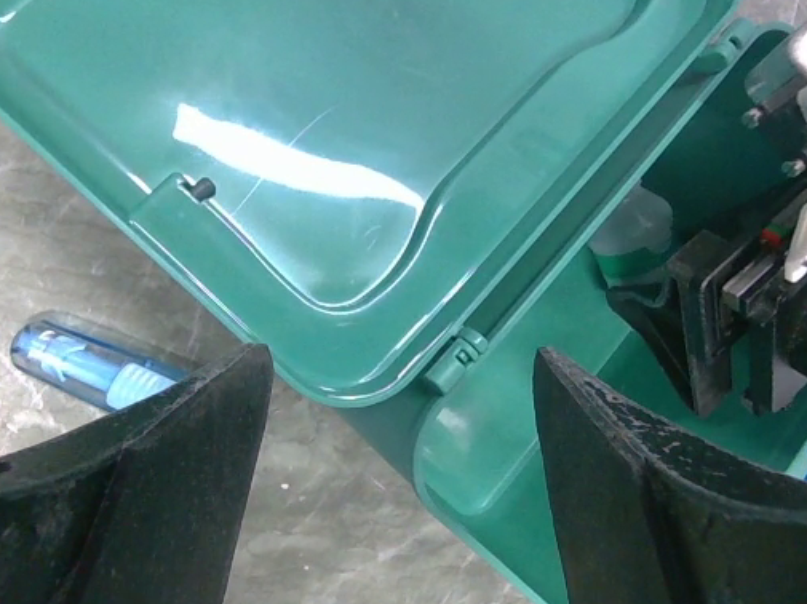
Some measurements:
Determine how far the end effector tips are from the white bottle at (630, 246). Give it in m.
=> 0.199
